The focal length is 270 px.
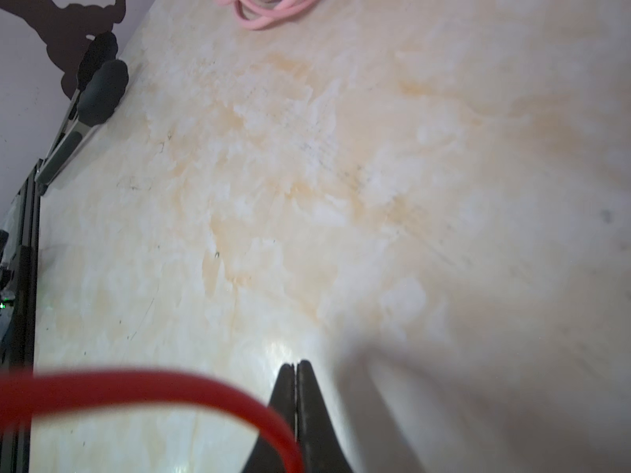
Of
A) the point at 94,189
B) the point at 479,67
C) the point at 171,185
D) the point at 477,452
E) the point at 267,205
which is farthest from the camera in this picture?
the point at 94,189

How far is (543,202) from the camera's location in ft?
0.312

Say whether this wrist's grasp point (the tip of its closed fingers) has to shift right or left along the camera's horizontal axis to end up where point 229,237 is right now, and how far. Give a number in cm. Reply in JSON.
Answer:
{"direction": "left", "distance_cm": 4.5}

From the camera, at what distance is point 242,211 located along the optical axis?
6.35 inches

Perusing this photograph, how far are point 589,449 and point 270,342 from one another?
106 mm

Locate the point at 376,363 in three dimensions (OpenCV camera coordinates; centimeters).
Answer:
(2.3, 4.5, 10.6)

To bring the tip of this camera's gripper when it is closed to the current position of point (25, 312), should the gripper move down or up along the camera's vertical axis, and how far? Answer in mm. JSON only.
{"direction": "down", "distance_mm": 34}

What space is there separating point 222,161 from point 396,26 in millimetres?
131

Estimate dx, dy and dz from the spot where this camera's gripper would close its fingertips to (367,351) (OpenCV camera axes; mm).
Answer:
(29, -4, 12)

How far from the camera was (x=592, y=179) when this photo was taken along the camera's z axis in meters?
0.091

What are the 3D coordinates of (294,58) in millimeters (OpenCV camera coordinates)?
(-15, -115, 177)

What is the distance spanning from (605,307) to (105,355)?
10.49 inches

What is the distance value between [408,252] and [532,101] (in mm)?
70

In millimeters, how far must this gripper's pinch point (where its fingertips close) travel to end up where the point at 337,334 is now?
27

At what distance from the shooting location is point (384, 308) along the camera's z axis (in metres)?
0.110

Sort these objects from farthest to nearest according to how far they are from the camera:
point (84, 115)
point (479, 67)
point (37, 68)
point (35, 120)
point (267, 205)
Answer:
point (35, 120) > point (37, 68) > point (84, 115) > point (267, 205) > point (479, 67)

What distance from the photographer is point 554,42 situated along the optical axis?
10.6 cm

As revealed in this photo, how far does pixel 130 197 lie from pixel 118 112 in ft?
0.511

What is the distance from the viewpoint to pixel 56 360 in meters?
0.220

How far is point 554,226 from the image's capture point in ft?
0.304

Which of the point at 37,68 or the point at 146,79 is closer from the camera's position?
the point at 146,79

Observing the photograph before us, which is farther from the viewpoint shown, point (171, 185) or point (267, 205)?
point (171, 185)

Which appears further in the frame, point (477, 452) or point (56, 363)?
point (56, 363)

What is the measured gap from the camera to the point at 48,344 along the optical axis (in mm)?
235

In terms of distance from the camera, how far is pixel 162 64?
28.6 centimetres

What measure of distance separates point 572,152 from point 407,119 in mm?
59

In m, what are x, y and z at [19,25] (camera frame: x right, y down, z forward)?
(-0.441, -0.293, 0.344)
